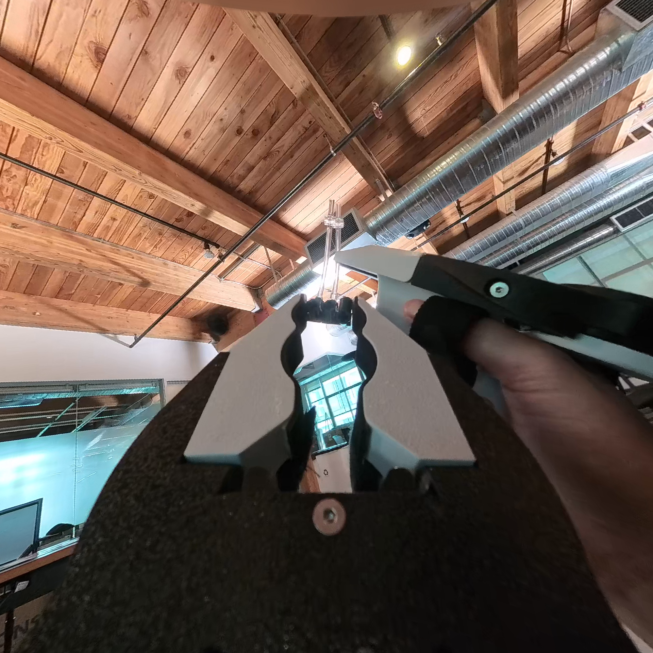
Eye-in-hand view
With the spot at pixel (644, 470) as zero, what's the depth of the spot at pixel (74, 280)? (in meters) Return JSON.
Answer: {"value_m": 3.09}
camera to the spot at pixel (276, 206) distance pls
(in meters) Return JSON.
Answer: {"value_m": 2.41}
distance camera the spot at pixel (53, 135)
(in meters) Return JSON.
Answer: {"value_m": 1.66}
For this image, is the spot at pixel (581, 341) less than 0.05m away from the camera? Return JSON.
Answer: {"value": false}
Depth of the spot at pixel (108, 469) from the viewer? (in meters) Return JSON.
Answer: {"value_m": 3.13}
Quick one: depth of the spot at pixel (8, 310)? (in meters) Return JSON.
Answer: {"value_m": 2.97}
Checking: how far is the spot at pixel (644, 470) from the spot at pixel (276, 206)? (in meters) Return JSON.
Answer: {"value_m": 2.63}
